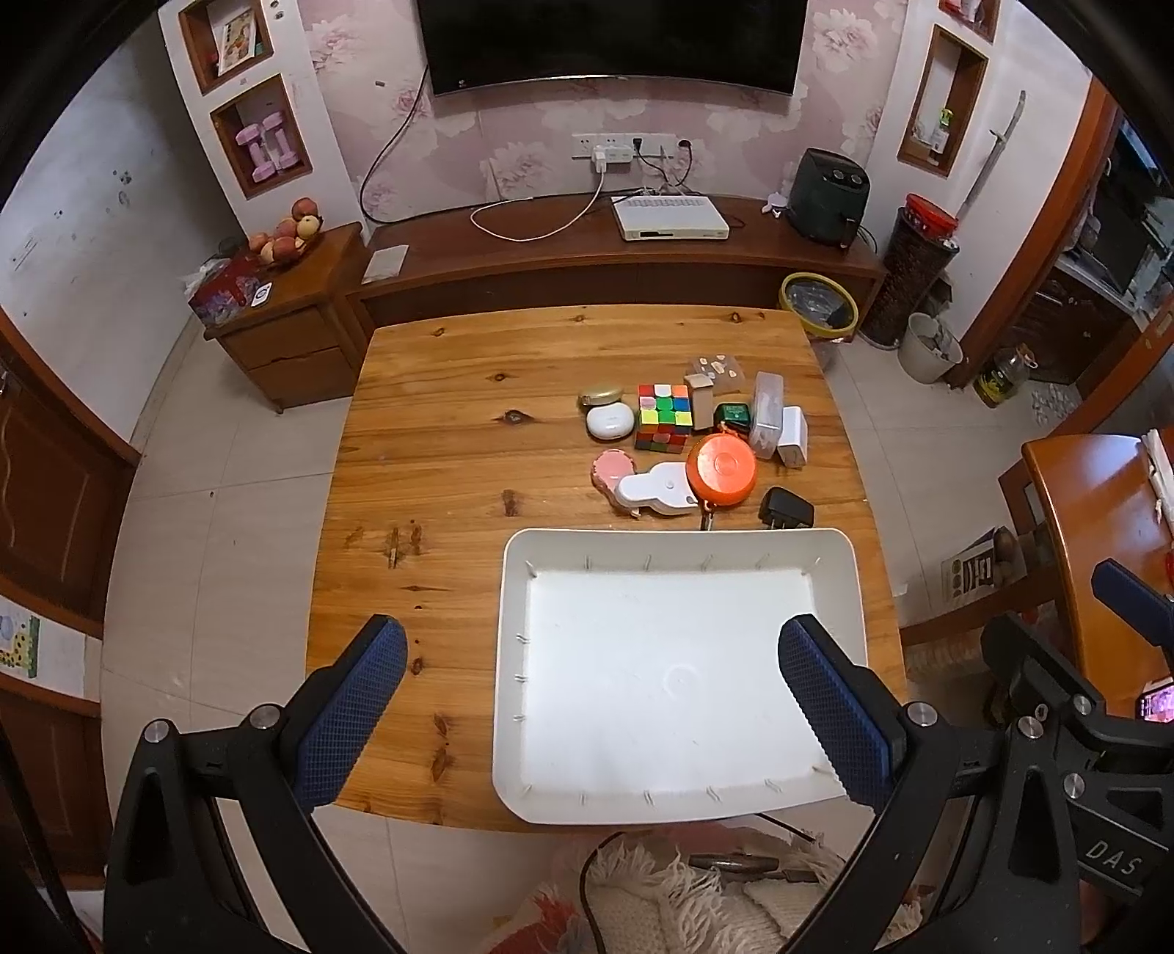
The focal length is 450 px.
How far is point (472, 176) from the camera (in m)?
1.167
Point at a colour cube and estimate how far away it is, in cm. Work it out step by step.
Pixel: (666, 419)
Edges: (662, 451), (666, 383)
Size in pixels = sqrt((666 - 662)^2 + (451 - 383)^2) = 68 px
Actual size ≈ 7.3 cm
Depth = focal length * actual size / size in pixels = 450 * 7.3 / 68 = 48.3 cm
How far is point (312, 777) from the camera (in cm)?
6.0
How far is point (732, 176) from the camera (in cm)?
120.8
